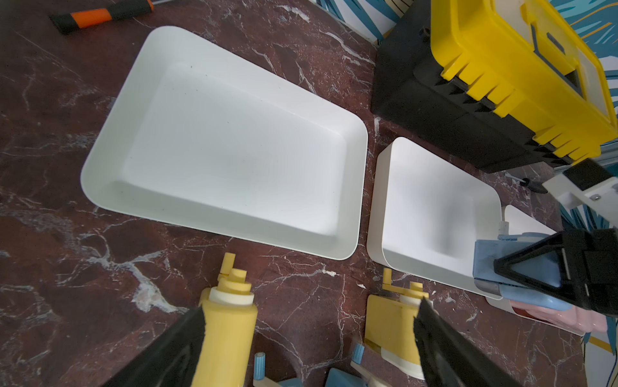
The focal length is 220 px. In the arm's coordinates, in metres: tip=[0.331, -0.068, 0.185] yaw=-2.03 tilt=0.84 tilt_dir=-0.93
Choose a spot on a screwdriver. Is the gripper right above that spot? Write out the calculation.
Screwdriver: pixel (80, 22)
Spot straight below the gripper: (255, 286)
Gap right in the picture: about -0.176 m
Gap up in the picture: about 0.239 m
Picture right, in the arm's axes = (cos(yaw), sin(yaw)) = (cos(-2.03), sin(-2.03)) = (-0.443, -0.896)
Picture up, in the arm's axes = (-sin(yaw), cos(yaw)) = (0.896, -0.443)
Move = gap right * picture right + gap up * picture up = -0.176 * (-0.443, -0.896) + 0.239 * (0.896, -0.443) = (0.292, 0.052) m
New position = tip + move = (0.331, -0.068) + (0.292, 0.052) = (0.623, -0.016) m
Distance to move = sqrt(0.292^2 + 0.052^2) = 0.297 m
Lined up (within 0.02 m)? 0.297 >= 0.02, so no
